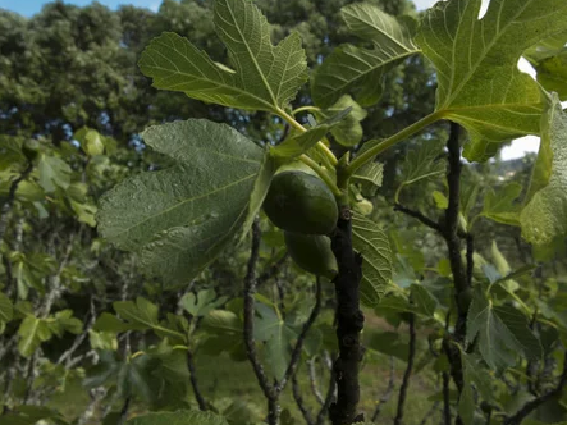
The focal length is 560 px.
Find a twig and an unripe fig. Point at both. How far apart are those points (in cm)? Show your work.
Twig: at (346, 323), depth ~ 36.0 cm
Unripe fig: at (301, 204), depth ~ 35.2 cm
Offset in the image plane ~ 8.2 cm
Depth offset = 36.0 - 35.2 = 0.8 cm
Distance = sqrt(offset in the image plane**2 + depth offset**2) = sqrt(8.2**2 + 0.8**2) = 8.2 cm
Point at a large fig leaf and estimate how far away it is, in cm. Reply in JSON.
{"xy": [187, 199], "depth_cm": 31.7}
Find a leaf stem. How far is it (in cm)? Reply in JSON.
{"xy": [392, 141], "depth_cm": 37.2}
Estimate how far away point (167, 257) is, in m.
0.295
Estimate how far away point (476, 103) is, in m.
0.340
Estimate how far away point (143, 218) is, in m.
0.309
